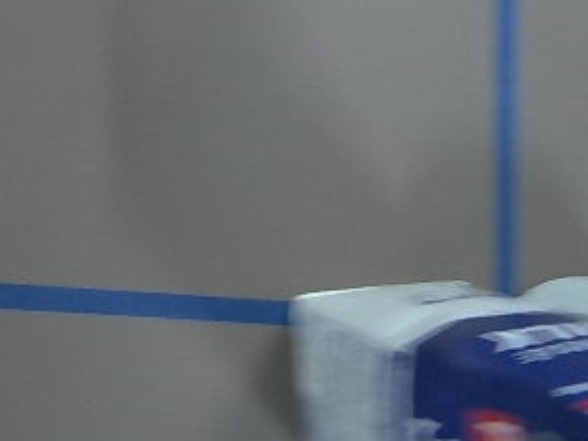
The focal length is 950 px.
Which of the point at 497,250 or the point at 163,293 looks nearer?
the point at 163,293

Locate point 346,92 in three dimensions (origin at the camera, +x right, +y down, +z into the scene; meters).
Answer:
(0.022, -0.053, 0.397)

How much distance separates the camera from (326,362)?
0.35 m

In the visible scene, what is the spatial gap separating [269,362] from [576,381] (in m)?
0.18

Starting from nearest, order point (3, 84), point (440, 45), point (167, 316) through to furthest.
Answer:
point (3, 84) < point (167, 316) < point (440, 45)

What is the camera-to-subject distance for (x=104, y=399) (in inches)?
14.71

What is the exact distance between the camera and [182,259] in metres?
0.38

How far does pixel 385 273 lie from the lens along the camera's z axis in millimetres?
405

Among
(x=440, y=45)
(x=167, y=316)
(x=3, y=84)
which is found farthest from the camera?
(x=440, y=45)

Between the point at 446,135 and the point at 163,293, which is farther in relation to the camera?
the point at 446,135

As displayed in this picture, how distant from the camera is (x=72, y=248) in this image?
0.37 m

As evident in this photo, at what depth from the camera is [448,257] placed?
1.355 feet

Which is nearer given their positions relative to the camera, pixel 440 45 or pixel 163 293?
pixel 163 293

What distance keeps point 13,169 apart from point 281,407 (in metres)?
0.14

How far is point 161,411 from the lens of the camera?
1.248ft

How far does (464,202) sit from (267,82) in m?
0.10

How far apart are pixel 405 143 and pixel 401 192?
0.02 m

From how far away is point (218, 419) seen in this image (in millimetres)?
387

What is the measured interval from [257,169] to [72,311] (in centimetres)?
9.3

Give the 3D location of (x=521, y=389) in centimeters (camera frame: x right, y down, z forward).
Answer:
(5.4, 4.0, 24.0)

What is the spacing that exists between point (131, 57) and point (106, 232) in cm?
7.0

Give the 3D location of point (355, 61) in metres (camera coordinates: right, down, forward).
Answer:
(0.025, -0.066, 0.397)

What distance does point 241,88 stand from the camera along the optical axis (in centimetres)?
38.3
